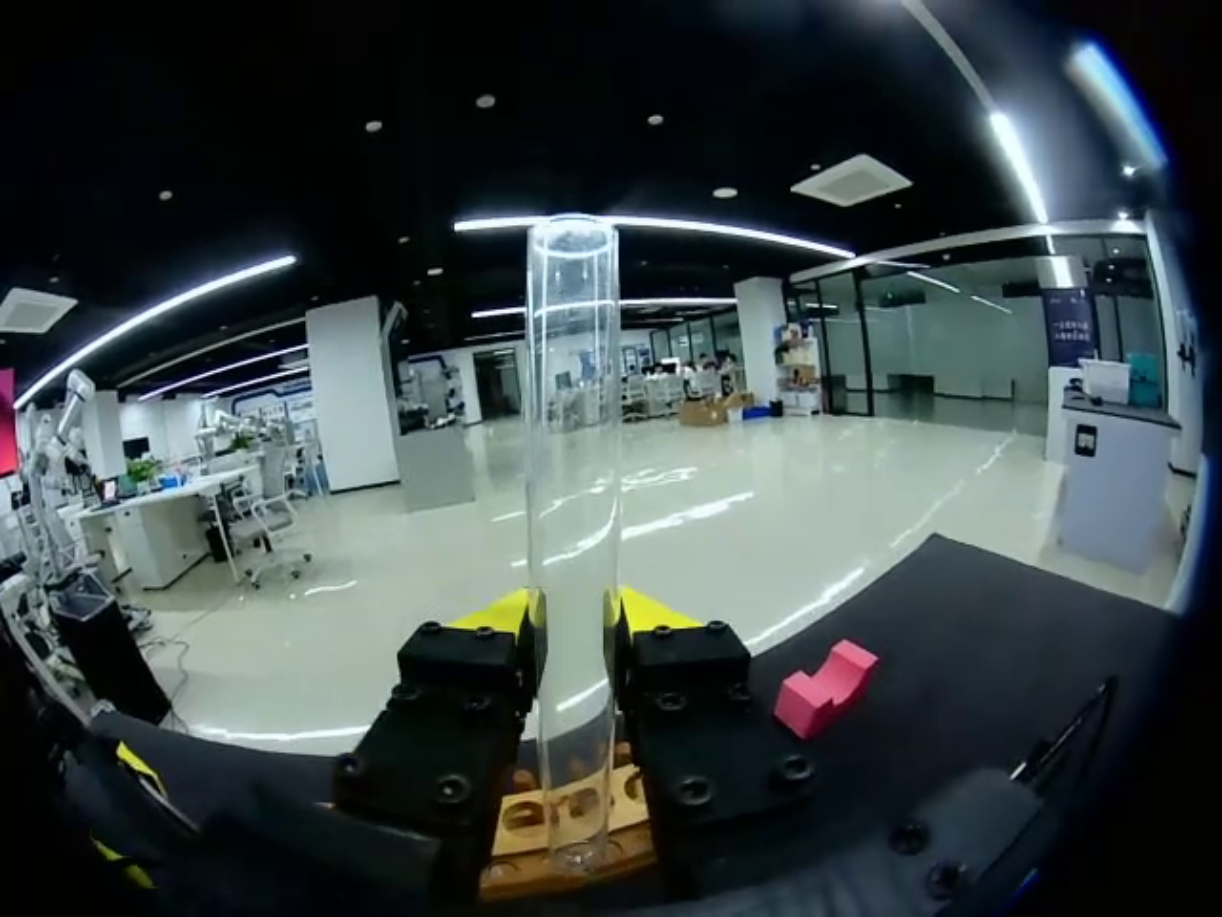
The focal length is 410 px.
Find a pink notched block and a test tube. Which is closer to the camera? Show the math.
Pink notched block: pixel (812, 698), depth ≈ 21.0 cm
Test tube: pixel (569, 249), depth ≈ 9.2 cm
Depths: 9.2 < 21.0
Answer: test tube
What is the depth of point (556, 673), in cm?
9.7
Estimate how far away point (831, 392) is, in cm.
541.9
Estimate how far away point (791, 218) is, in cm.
386.3
